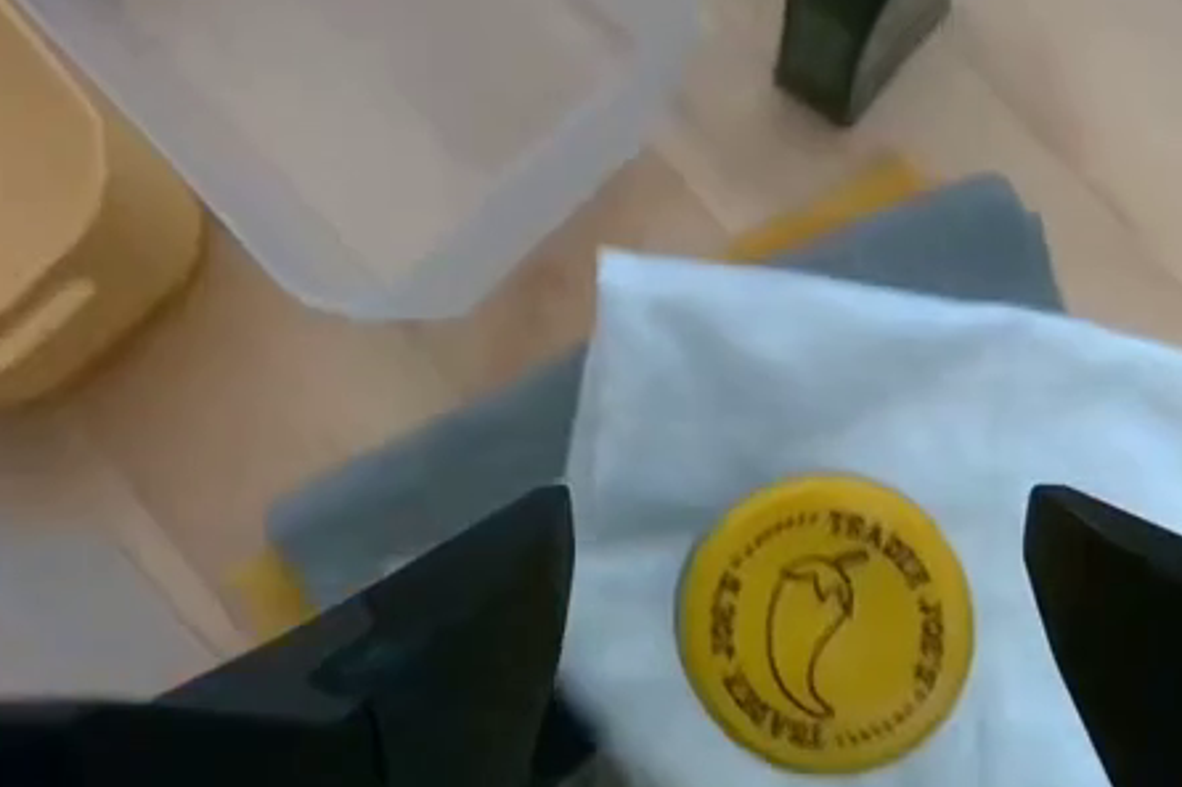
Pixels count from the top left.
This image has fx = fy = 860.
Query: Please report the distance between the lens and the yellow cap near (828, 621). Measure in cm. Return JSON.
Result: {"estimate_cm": 12.9}
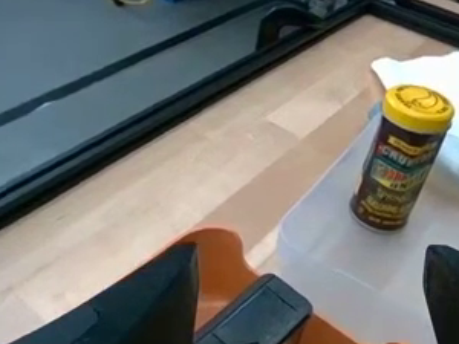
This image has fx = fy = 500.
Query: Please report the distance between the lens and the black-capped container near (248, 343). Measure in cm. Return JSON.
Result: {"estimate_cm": 21.9}
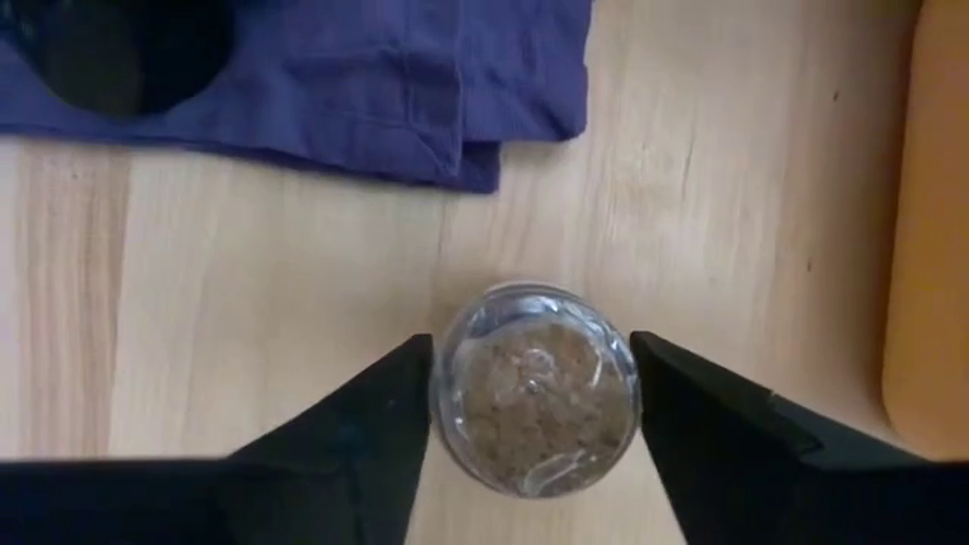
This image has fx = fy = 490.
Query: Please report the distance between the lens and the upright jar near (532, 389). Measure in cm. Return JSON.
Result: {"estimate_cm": 9.0}
